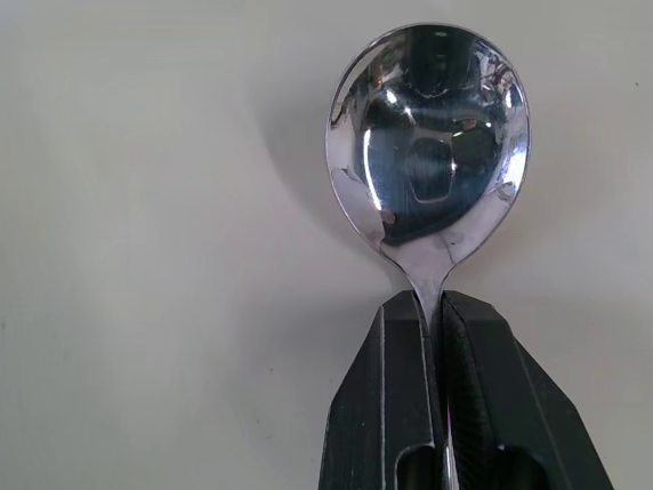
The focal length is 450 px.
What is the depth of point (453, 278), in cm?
11.0
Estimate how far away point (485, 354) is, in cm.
6.9
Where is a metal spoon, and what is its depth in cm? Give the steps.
Location: (427, 142)
Edges: (370, 243), (484, 39)
Size in pixels = √((484 − 370)² + (243 − 39)²) = 234 px
Real size ≈ 5.0 cm
Depth = focal length × real size / size in pixels = 450 × 5.0 / 234 = 9.6 cm
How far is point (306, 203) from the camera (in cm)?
11.6
